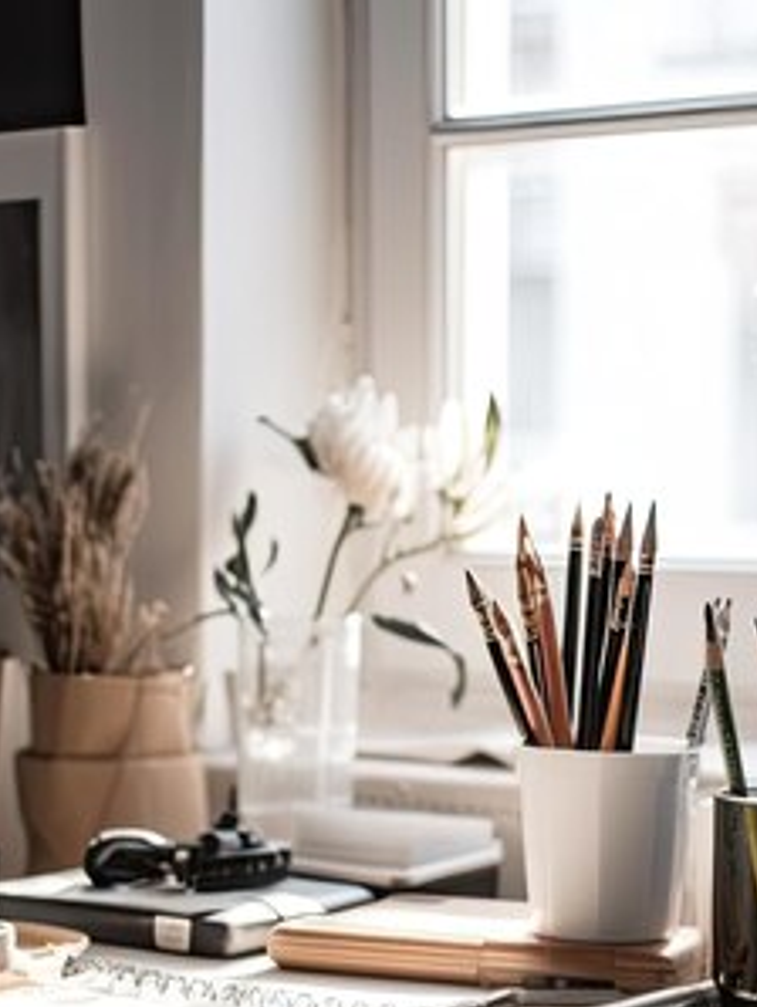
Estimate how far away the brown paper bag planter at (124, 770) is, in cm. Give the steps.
Edges: (37, 668), (37, 872)
Actual size across the line of sight: about 15.0 cm
Size in the image = 872 - 668 = 204 px
Focal length: about 2700 px
Distance = focal length * actual size / size in the image = 2700 * 15.0 / 204 = 198.5 cm
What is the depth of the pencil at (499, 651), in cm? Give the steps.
Edges: (473, 573), (533, 746)
Actual size across the line of sight: about 10.6 cm
Size in the image = sqrt((533 - 473)^2 + (746 - 573)^2) = 183 px
Distance = focal length * actual size / size in the image = 2700 * 10.6 / 183 = 156.4 cm
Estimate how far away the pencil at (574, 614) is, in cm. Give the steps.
Edges: (578, 509), (571, 718)
Actual size across the line of sight: about 12.0 cm
Size in the image = sqrt((578 - 571)^2 + (718 - 509)^2) = 209 px
Distance = focal length * actual size / size in the image = 2700 * 12.0 / 209 = 155.0 cm
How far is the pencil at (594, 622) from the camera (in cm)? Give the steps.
Edges: (605, 496), (588, 749)
Actual size across the line of sight: about 14.4 cm
Size in the image = sqrt((605 - 588)^2 + (749 - 496)^2) = 254 px
Distance = focal length * actual size / size in the image = 2700 * 14.4 / 254 = 153.1 cm
